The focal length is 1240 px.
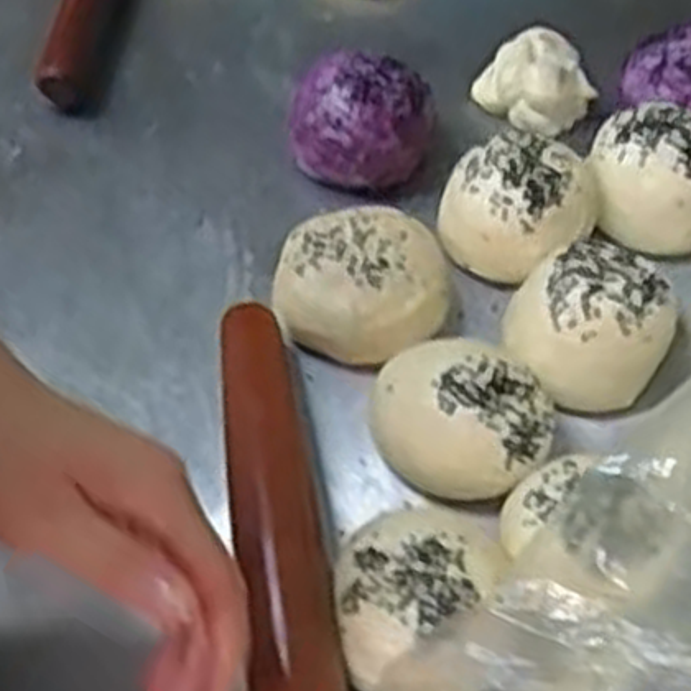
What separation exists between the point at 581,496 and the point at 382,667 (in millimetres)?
124

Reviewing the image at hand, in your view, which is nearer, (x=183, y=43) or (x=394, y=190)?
(x=394, y=190)

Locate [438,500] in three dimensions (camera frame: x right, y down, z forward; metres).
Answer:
(0.047, 0.078, 0.616)

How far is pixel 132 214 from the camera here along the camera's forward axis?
0.733 metres

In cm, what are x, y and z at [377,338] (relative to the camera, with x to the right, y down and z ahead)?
(1.7, -0.3, 65.0)

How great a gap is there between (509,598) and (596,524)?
0.080 m

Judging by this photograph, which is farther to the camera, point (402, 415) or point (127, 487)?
point (402, 415)

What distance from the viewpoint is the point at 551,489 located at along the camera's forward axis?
22.76 inches

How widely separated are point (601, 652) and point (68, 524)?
0.702ft

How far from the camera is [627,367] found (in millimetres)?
635

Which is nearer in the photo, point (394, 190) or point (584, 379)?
point (584, 379)

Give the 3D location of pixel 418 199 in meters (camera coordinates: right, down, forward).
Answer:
(0.043, -0.085, 0.745)

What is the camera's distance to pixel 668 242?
71.5cm

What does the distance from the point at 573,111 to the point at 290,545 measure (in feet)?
1.182

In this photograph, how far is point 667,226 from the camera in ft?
2.330

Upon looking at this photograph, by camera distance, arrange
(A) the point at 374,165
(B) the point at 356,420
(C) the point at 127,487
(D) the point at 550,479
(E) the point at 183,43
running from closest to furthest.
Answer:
(C) the point at 127,487 → (D) the point at 550,479 → (B) the point at 356,420 → (A) the point at 374,165 → (E) the point at 183,43

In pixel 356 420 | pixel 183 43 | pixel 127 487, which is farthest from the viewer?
pixel 183 43

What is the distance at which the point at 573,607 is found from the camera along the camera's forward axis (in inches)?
19.14

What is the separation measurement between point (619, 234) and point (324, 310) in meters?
0.188

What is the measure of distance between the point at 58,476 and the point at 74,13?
0.478 meters

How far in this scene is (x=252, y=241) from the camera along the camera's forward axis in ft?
2.365

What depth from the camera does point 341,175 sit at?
732 millimetres

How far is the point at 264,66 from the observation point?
0.809 m
